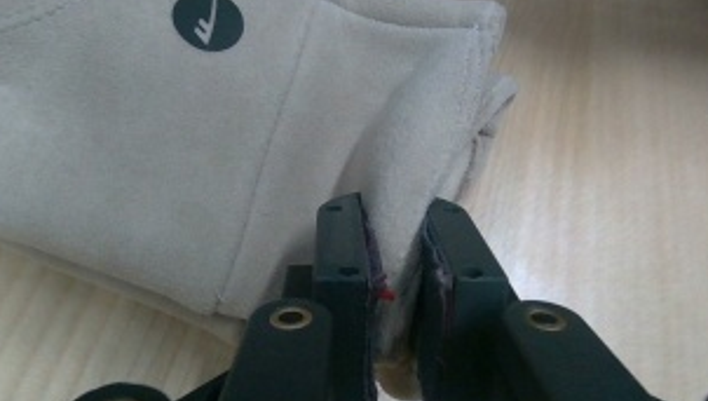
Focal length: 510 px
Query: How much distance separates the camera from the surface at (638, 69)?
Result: roughly 196 mm
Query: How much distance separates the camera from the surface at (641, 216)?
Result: roughly 162 mm
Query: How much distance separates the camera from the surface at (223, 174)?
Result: roughly 134 mm
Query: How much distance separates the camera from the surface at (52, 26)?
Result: roughly 146 mm
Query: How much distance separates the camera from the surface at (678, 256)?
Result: roughly 157 mm
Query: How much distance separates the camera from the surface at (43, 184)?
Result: roughly 125 mm
